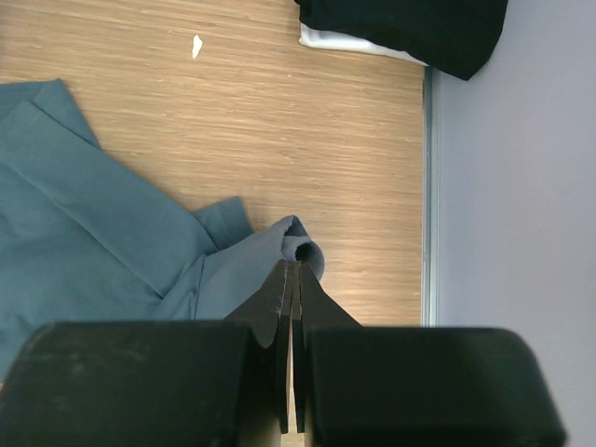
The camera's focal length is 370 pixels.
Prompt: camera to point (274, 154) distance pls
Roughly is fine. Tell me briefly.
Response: Maybe 447 millimetres.

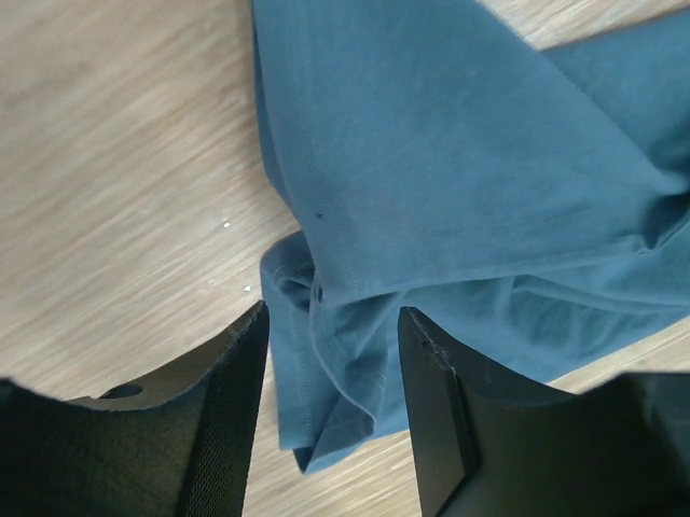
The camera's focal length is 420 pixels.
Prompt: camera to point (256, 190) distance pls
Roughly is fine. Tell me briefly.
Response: Maybe 210 millimetres.

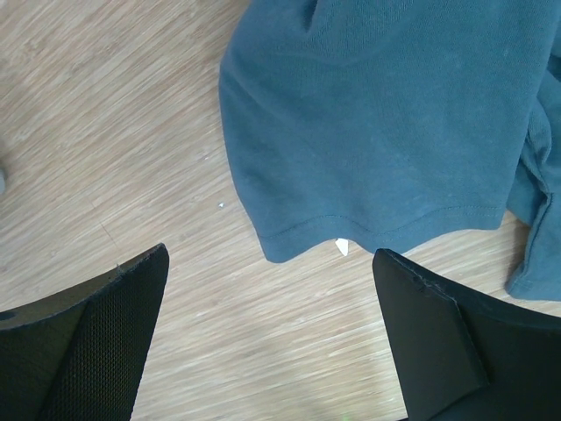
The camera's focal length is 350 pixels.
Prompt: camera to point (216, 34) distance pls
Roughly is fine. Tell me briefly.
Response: Maybe 209 millimetres.

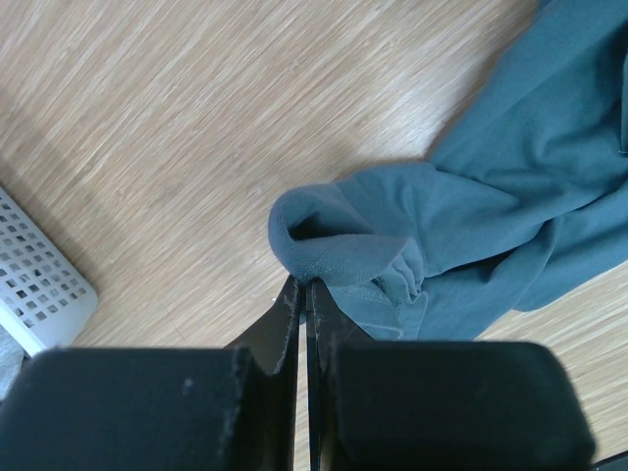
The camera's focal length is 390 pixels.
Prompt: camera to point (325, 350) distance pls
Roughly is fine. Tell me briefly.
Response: Maybe 77 millimetres.

